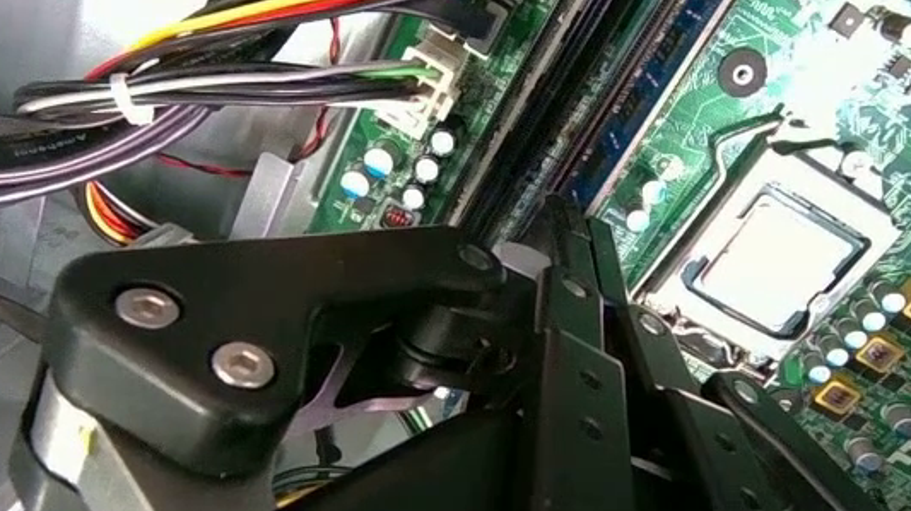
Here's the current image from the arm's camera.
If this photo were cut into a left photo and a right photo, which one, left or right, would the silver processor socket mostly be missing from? left
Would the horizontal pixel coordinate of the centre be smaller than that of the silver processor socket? yes
